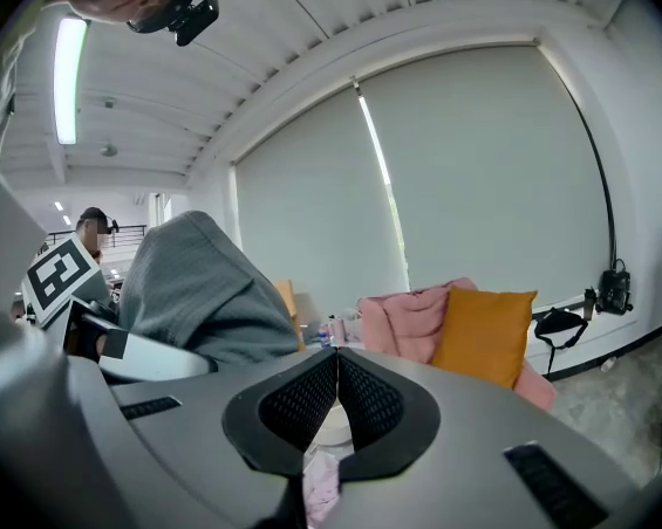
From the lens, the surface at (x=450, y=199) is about 965 mm away.
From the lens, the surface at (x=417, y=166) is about 1028 mm away.
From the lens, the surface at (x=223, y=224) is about 1880 mm away.
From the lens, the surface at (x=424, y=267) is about 1112 mm away.
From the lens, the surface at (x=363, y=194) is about 1283 mm away.
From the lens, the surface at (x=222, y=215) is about 1882 mm away.
